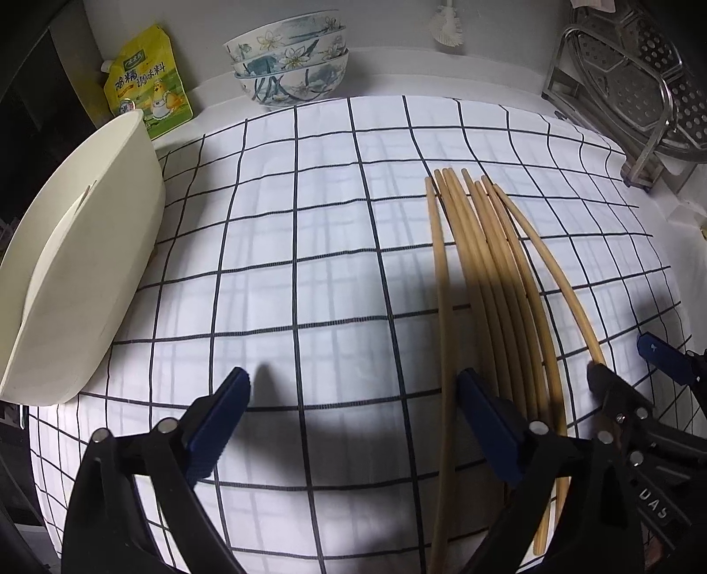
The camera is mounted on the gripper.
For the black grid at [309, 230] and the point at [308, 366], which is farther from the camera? the black grid at [309, 230]
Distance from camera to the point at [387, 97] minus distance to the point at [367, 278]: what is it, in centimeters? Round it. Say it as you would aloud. four centimetres
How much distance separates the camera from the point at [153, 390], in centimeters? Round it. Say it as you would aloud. twelve centimetres
